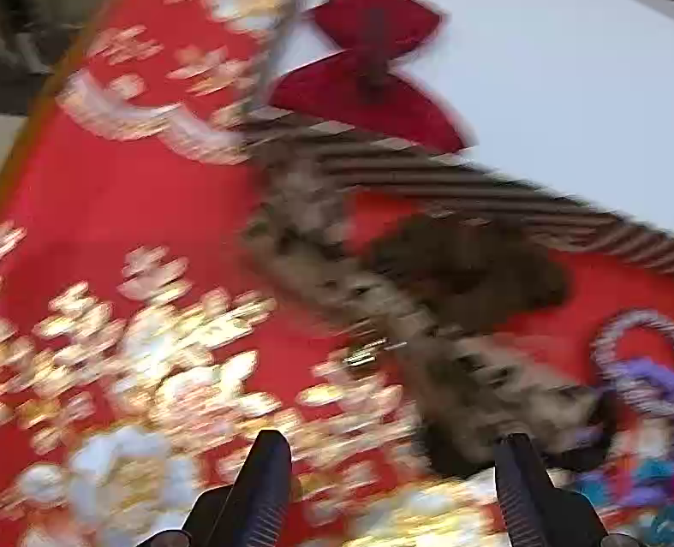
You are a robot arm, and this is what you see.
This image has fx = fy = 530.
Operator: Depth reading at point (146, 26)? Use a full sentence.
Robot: Point (146, 26) sits 0.220 m from the camera.
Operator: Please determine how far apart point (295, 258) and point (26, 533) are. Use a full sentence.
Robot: The estimated distance from point (26, 533) to point (295, 258) is 0.141 m.
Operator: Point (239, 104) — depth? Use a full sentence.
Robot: The camera sees point (239, 104) at a depth of 0.177 m.
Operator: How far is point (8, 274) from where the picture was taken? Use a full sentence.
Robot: From the viewpoint of this photo, point (8, 274) is 0.173 m away.
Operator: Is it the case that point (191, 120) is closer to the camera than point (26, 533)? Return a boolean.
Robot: false
